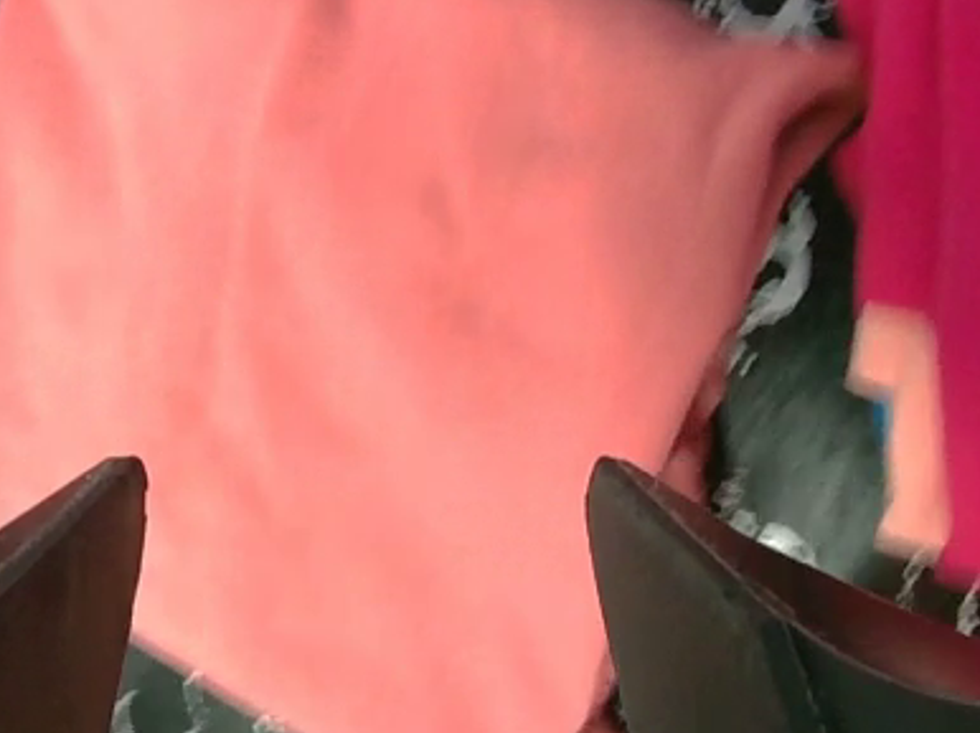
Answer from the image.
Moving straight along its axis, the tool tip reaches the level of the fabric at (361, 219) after 3.7 inches.
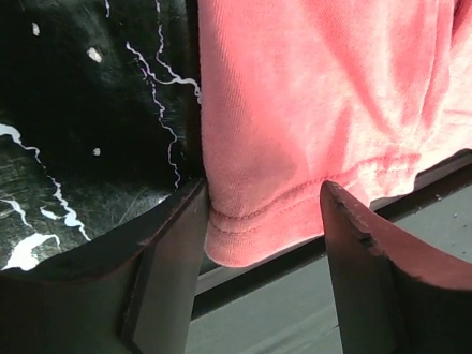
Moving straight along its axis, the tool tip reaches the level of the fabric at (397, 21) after 1.9 inches.
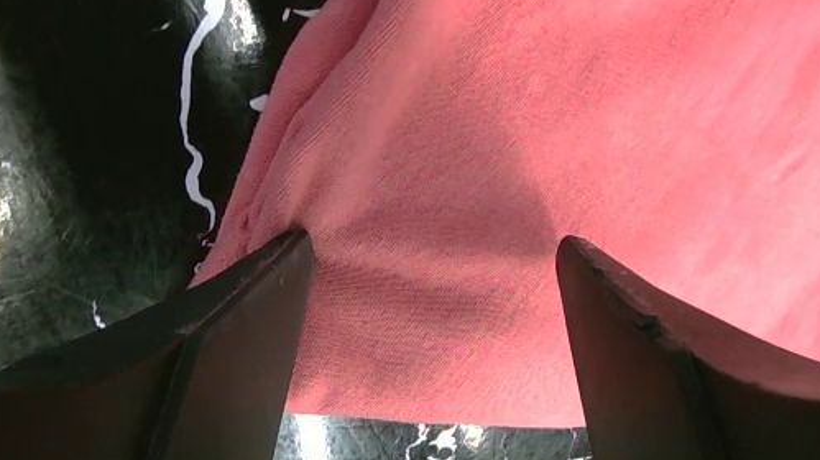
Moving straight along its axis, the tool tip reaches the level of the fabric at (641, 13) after 1.7 inches.
